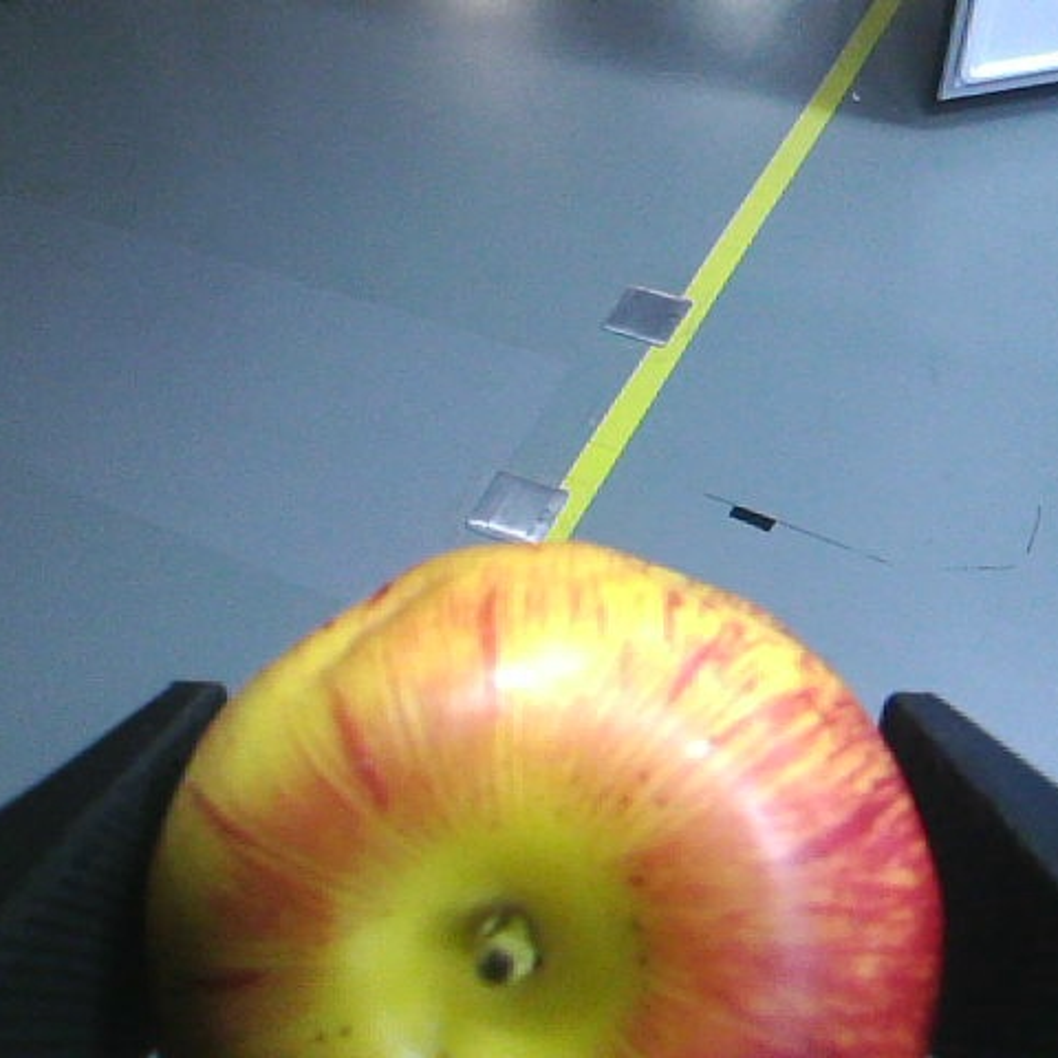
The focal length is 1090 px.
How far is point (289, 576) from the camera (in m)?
1.547
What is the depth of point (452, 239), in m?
1.982
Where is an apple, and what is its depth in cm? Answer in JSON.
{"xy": [549, 805], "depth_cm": 9.3}
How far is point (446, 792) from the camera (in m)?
0.093
